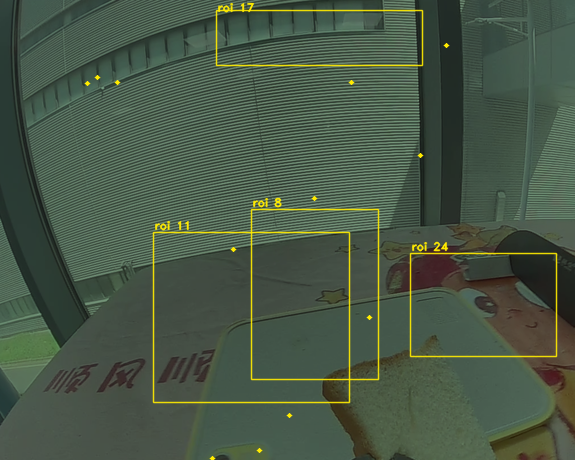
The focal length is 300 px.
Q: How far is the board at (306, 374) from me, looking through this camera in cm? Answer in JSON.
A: {"estimate_cm": 21.7}
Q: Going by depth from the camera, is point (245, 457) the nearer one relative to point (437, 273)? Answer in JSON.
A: {"estimate": true}
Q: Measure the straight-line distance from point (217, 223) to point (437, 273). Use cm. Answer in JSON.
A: {"estimate_cm": 77.6}
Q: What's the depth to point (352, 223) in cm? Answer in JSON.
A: {"estimate_cm": 95.0}
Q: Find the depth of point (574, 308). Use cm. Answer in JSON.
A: {"estimate_cm": 18.9}
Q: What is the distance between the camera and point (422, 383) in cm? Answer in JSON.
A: {"estimate_cm": 8.7}
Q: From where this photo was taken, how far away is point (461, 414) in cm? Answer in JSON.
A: {"estimate_cm": 7.6}
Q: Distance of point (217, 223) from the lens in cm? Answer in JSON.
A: {"estimate_cm": 100.0}
